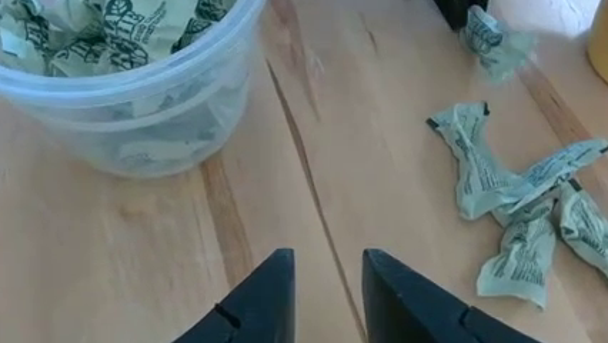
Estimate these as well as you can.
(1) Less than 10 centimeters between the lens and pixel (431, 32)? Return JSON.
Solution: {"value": false}
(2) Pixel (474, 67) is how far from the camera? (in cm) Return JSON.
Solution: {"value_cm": 23.9}
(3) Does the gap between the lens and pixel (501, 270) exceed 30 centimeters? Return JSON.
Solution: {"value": false}
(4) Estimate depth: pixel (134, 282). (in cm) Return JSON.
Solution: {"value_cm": 18.0}
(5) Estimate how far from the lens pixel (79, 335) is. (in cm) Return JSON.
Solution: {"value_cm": 17.0}
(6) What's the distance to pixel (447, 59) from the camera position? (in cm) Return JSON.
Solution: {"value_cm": 24.0}
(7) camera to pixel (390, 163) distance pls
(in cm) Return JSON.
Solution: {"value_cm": 21.1}
